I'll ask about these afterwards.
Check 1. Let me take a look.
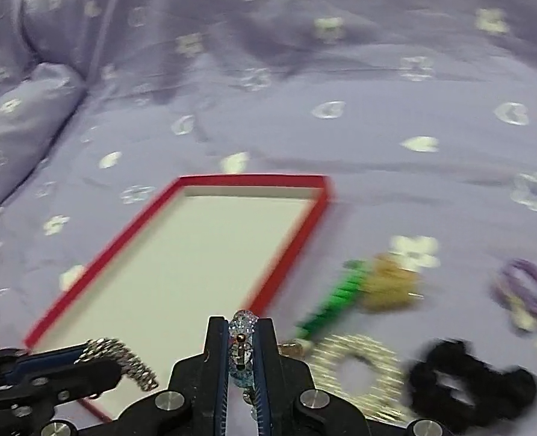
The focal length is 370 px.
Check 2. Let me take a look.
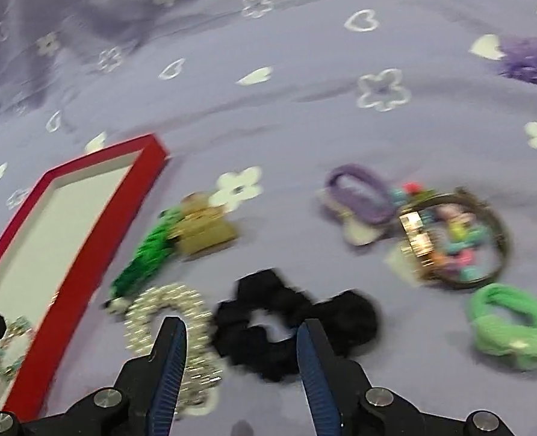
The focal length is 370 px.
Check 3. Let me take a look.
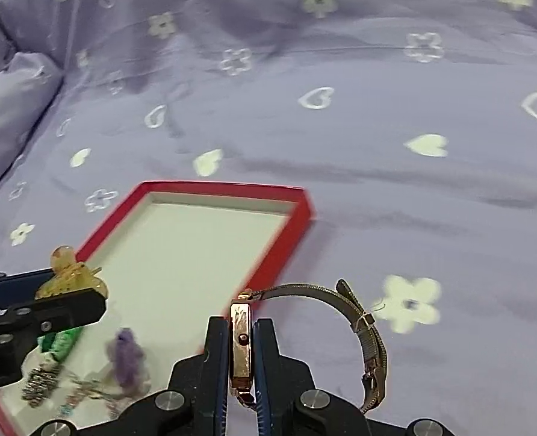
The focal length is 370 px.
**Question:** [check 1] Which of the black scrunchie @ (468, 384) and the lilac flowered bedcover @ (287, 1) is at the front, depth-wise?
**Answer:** black scrunchie

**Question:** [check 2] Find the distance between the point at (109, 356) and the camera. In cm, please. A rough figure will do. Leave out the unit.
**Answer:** 22

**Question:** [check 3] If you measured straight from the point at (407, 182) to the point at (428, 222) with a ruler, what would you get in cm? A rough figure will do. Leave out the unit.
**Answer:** 4

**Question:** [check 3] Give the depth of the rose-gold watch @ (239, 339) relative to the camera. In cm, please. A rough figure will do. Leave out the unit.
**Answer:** 12

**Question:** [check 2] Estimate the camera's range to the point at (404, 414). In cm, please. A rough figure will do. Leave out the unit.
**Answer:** 7

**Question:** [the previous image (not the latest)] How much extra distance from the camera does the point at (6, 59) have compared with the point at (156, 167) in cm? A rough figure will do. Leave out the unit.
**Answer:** 20

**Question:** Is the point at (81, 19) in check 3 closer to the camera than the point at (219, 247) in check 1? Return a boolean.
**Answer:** False

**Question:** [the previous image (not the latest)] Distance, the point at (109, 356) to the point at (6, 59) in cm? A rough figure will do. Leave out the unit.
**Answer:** 66

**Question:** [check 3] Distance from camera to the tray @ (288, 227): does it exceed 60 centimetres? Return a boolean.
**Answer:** False

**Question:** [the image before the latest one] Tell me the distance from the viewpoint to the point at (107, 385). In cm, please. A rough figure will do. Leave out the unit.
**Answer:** 20

